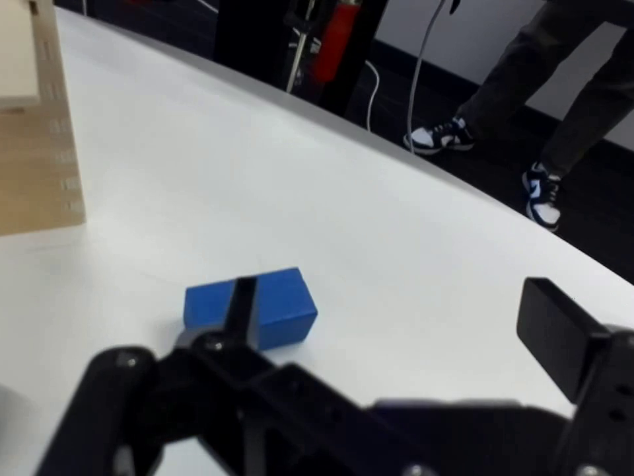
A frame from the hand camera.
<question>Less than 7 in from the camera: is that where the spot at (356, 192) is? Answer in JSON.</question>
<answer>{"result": false}</answer>
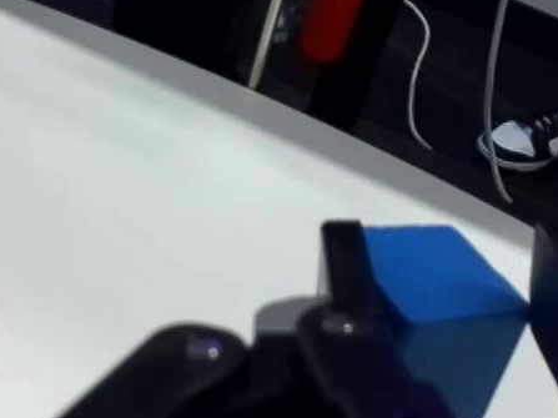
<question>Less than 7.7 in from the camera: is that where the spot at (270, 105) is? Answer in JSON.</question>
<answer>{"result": false}</answer>
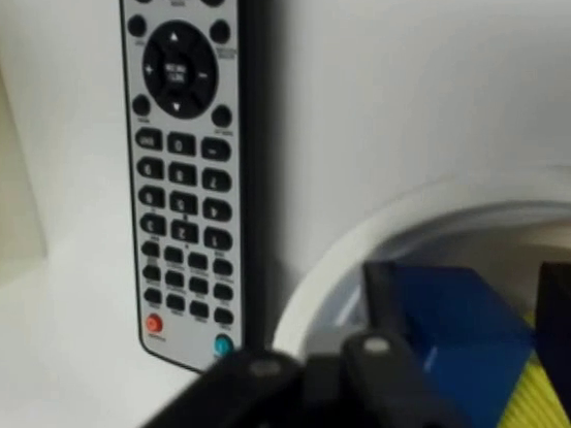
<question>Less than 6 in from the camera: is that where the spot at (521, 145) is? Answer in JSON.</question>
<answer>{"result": false}</answer>
